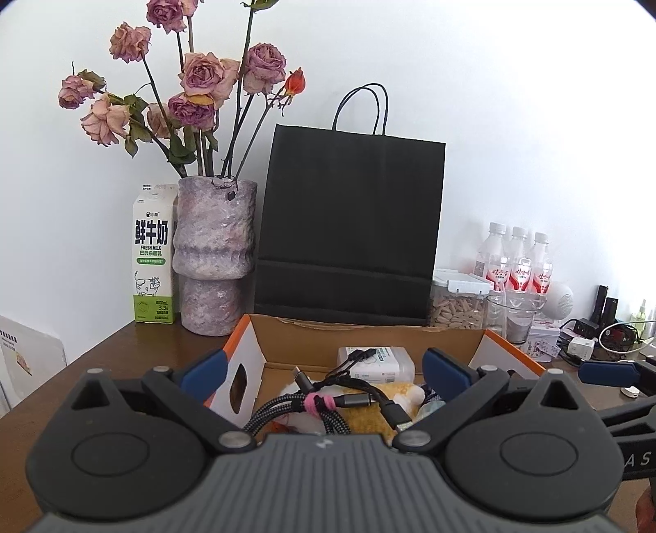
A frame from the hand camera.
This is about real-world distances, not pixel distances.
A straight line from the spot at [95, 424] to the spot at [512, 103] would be 73.2 centimetres long.
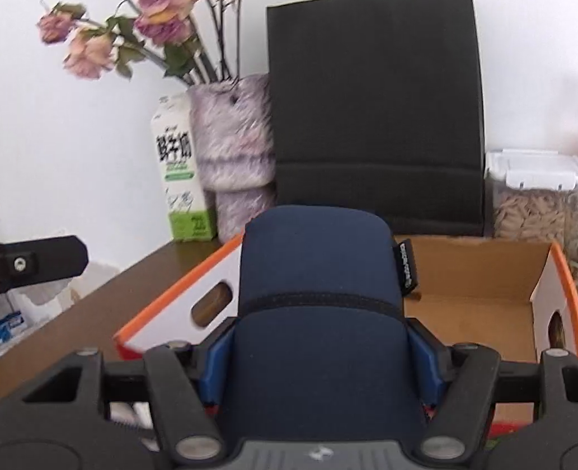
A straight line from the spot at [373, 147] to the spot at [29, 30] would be 97.7 centimetres long.
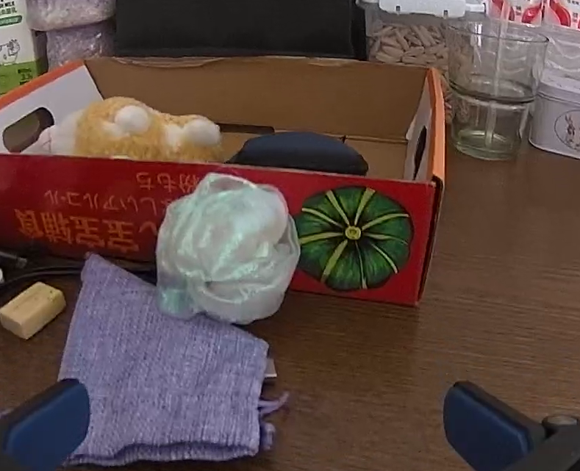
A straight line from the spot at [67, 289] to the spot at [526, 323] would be 24.6 centimetres long.
